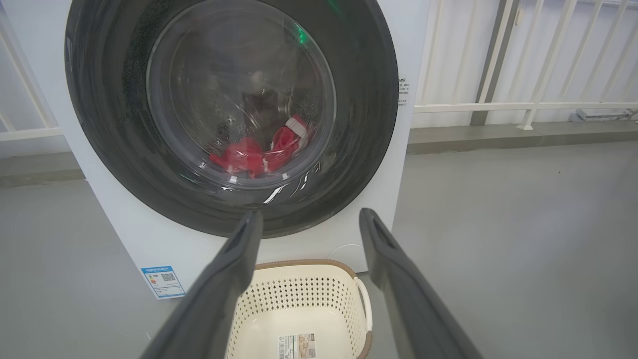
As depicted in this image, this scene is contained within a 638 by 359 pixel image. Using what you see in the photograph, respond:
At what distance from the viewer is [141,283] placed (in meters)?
0.677

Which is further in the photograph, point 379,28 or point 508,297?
point 508,297

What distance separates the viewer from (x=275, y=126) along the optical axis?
1.799ft

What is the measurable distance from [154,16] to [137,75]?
90mm

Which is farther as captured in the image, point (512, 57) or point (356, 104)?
point (512, 57)

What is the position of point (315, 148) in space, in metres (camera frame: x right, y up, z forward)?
(-0.007, 0.087, 0.481)

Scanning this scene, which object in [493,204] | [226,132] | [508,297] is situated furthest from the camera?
[493,204]

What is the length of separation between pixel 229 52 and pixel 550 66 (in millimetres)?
1899

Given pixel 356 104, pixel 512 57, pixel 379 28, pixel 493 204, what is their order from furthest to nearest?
pixel 512 57, pixel 493 204, pixel 356 104, pixel 379 28

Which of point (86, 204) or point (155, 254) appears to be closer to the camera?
point (155, 254)

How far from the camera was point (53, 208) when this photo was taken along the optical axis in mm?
990

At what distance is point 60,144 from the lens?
117.0cm

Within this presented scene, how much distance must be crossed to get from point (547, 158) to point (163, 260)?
6.227ft

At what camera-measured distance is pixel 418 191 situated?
108.6 centimetres

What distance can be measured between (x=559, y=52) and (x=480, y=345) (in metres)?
1.819

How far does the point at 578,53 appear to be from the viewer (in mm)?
1360

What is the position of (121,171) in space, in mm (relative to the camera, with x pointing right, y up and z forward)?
(-327, 36, 392)

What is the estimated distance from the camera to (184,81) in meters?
0.426

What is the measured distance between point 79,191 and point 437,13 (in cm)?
196.3

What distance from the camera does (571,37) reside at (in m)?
1.324

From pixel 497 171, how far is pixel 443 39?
0.768m

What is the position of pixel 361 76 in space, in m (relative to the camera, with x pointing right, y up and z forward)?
(0.065, 0.181, 0.372)

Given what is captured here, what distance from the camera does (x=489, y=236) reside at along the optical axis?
829 millimetres
